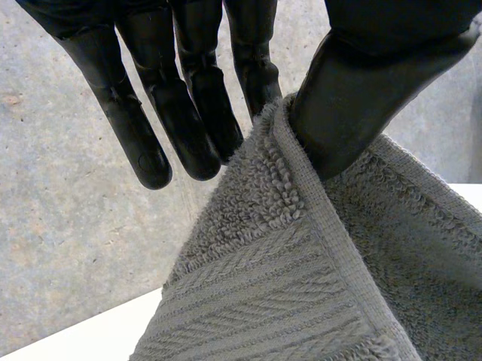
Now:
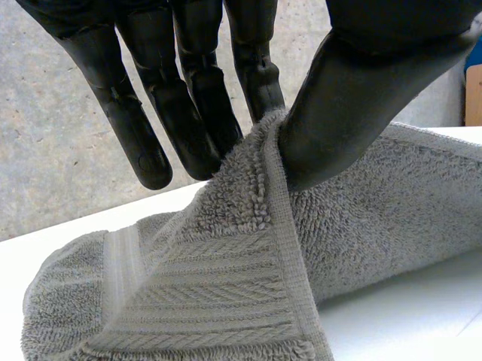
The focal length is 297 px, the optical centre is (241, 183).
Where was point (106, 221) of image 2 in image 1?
[123, 321]
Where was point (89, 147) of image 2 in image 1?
[107, 243]
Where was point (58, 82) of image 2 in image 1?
[77, 186]
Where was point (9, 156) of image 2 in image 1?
[33, 261]
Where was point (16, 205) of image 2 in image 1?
[38, 309]
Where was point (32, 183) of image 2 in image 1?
[54, 285]
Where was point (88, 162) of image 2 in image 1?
[106, 258]
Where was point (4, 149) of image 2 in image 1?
[28, 255]
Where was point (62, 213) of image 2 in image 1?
[82, 311]
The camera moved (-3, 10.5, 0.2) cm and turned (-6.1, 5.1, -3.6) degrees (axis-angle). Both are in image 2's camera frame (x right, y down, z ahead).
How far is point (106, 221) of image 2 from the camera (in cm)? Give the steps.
Match in image 1: (123, 321)
Lens distortion: small
Corrected for the turn = (123, 321) rotated by (6.1, -5.1, 3.6) degrees = (89, 281)
Shift in y = 281 - 221 = 60 px
Pixels from centre = 281 - 183 = 98 px
Depth = (focal length * move down - pixels from centre * move ahead) / shift = (297 * 10.5 - 98 * 0.2) / 60 = (3118.5 - 19.6) / 60 = 3098.9 / 60 = 51.6 cm
